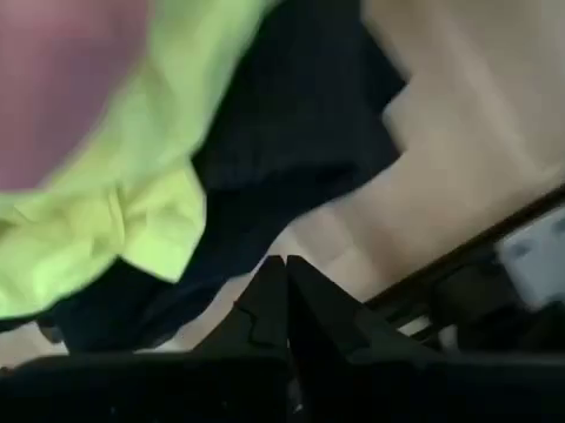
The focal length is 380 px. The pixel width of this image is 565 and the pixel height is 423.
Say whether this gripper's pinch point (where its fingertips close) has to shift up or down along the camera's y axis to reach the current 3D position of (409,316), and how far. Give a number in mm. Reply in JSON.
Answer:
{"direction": "down", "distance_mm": 60}

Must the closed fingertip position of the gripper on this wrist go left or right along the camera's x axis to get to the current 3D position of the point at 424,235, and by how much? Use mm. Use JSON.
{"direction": "right", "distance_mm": 98}

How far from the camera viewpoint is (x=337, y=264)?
0.940 ft

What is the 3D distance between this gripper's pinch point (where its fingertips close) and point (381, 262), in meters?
0.191

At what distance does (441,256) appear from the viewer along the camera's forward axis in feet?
0.934

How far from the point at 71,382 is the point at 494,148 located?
0.291m

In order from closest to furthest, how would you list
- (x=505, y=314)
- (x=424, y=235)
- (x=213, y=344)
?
(x=213, y=344), (x=505, y=314), (x=424, y=235)

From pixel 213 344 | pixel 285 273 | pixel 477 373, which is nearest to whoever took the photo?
pixel 477 373

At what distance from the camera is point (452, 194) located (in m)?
0.274

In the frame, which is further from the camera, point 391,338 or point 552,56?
point 552,56

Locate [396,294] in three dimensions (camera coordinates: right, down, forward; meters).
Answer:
(0.083, 0.061, 0.287)

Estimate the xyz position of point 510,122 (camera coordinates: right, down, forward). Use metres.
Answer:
(0.151, -0.059, 0.263)

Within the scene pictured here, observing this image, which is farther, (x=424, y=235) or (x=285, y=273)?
(x=424, y=235)

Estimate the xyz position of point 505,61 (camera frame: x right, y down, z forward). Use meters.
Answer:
(0.144, -0.097, 0.254)

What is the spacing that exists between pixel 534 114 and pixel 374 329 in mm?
262

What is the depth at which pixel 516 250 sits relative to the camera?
270 millimetres

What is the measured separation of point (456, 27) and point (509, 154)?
3.61 inches

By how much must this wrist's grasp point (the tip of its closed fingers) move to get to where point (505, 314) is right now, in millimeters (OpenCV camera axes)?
(119, 38, 106)

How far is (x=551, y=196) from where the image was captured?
27.4 centimetres

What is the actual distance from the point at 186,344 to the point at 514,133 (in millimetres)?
286

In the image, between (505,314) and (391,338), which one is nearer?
(391,338)

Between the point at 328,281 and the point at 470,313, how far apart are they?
17.8 cm

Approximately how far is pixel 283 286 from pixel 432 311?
231 millimetres

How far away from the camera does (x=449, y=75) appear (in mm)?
256

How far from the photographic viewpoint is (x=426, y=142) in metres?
0.266

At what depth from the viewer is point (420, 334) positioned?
29.0cm

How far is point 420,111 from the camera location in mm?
261
